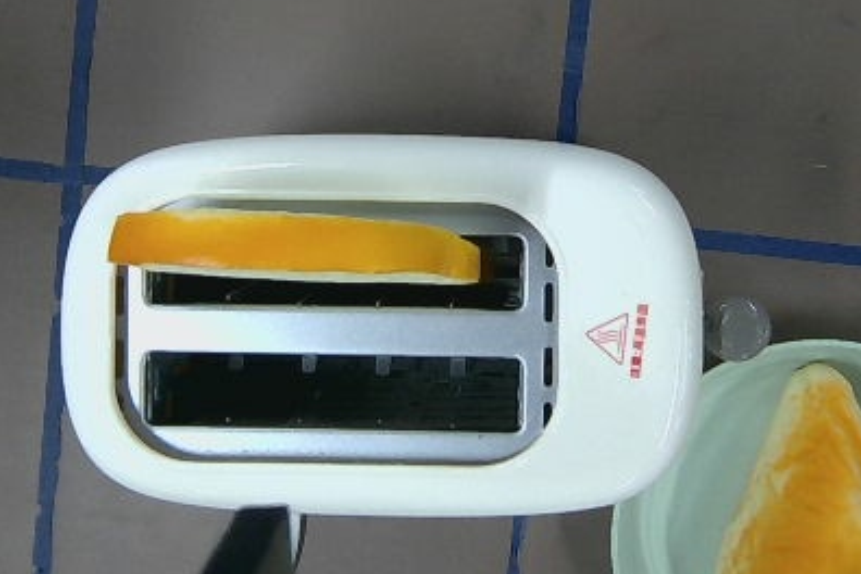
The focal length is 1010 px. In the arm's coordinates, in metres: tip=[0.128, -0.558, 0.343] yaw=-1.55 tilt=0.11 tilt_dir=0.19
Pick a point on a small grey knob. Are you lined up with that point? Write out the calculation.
Small grey knob: at (740, 325)
Spot straight below the gripper: (565, 325)
Gap right in the picture ≈ 0.063 m
Gap up in the picture ≈ -0.005 m
Picture right, in the arm's axes = (cos(yaw), sin(yaw)) = (cos(-1.55), sin(-1.55)) = (0.021, -1.000)
Picture up, in the arm's axes = (-sin(yaw), cos(yaw)) = (1.000, 0.021)
Move = gap right × picture right + gap up × picture up = 0.063 × (0.021, -1.000) + (-0.005) × (1.000, 0.021) = (-0.004, -0.063) m
Goal = tip + move = (0.128, -0.558) + (-0.004, -0.063) = (0.124, -0.621) m
Distance to move = √((-0.004)² + (-0.063)²) = 0.063 m
Lined up (within 0.02 m)? 0.063 ≥ 0.02, so no
